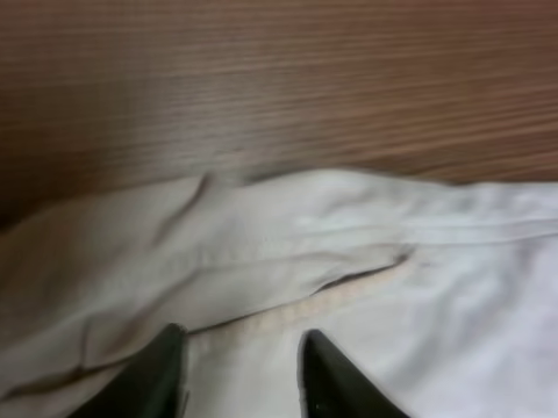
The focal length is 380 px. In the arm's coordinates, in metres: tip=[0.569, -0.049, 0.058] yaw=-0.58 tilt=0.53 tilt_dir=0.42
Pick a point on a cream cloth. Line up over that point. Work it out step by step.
Cream cloth: pixel (453, 267)
Where the gripper would land: (196, 289)
Offset right in the picture ≈ 0.132 m
Offset up in the picture ≈ 0.004 m
Picture right, in the arm's axes = (cos(yaw), sin(yaw)) = (cos(-0.58), sin(-0.58)) = (0.836, -0.548)
Picture up, in the arm's axes = (-sin(yaw), cos(yaw)) = (0.548, 0.836)
Move = offset right × picture right + offset up × picture up = 0.132 × (0.836, -0.548) + 0.004 × (0.548, 0.836) = (0.113, -0.069) m
Goal = tip + move = (0.569, -0.049) + (0.113, -0.069) = (0.682, -0.118) m
Distance to move = √(0.113² + (-0.069)²) = 0.132 m
Lined up before moving (within 0.02 m)? 0.132 ≥ 0.02, so no
